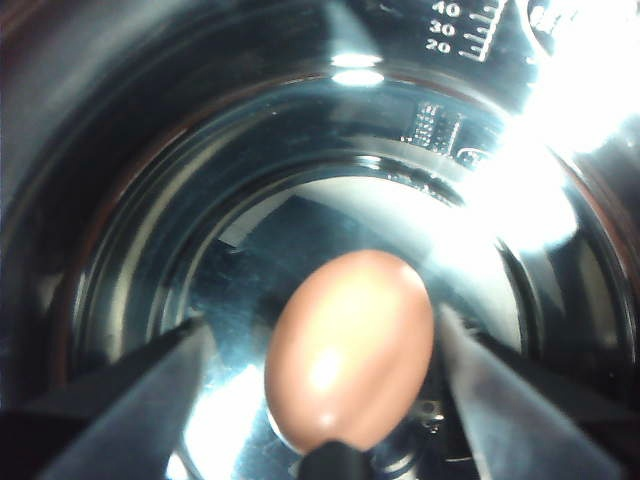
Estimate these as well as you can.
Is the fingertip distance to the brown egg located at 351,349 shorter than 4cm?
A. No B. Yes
B
